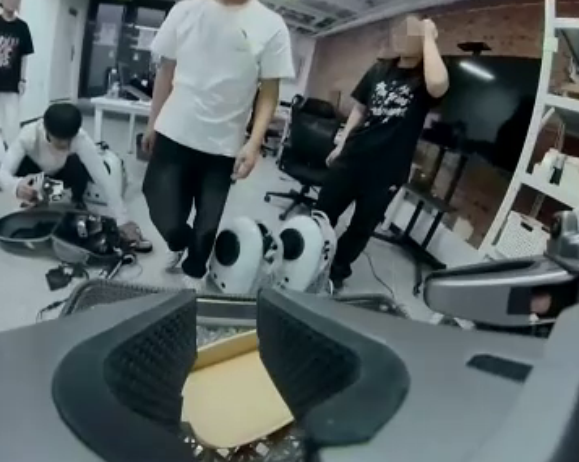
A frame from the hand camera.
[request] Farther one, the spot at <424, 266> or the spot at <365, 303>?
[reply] The spot at <424, 266>
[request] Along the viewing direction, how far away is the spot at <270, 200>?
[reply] 2.42m
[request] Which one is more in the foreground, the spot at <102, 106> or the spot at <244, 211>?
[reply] The spot at <102, 106>
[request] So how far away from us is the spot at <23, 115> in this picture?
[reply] 1.84m
